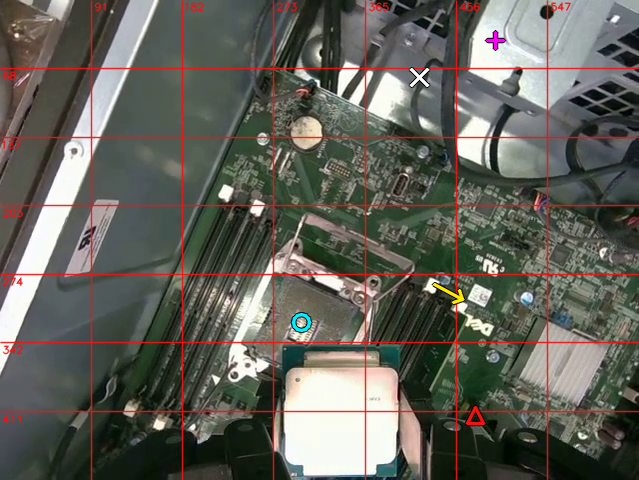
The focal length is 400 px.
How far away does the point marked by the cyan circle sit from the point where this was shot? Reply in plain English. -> Roughly 25.6 cm from the viewpoint.
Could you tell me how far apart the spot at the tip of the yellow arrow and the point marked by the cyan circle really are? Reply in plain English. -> It's about 10.7 cm.
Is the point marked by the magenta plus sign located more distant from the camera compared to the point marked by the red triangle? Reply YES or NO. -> NO
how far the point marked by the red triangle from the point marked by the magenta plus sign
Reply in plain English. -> The distance is about 20.7 cm.
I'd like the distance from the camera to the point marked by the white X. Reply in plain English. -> Approximately 26.2 cm.
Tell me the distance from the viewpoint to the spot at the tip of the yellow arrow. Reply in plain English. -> 25.9 cm or so.
